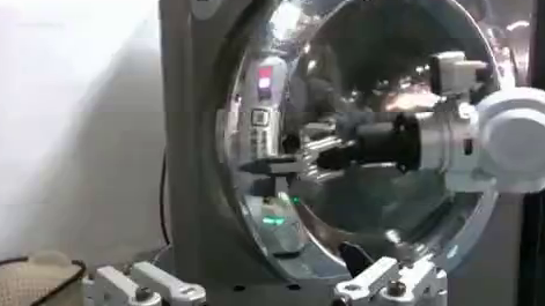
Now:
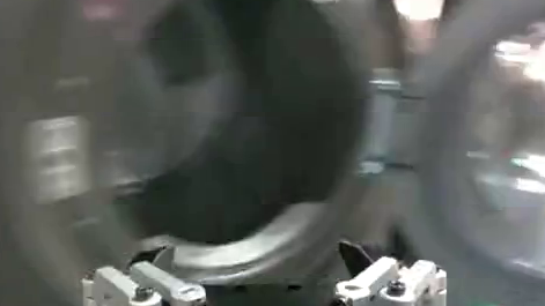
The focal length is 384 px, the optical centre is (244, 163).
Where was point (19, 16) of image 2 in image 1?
[219, 48]
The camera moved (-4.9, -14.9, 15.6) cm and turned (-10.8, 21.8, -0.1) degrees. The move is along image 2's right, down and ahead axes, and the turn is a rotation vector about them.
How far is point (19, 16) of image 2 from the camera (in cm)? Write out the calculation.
Same point in image 1: (219, 48)
Lens distortion: small
With the camera's turn undone = (219, 48) rotated by (10.8, -21.8, 0.1) degrees = (51, -56)
Disparity in y = -56 - 16 = -72 px
Pixels from centre = -56 - 163 = -219 px
Depth = (focal length × move down - pixels from centre × move ahead) / disparity = (384 × (-14.9) - (-219) × 15.6) / (-72) = (-5721.6 - (-3416.4)) / (-72) = -2305.2 / (-72) = 32.0 cm
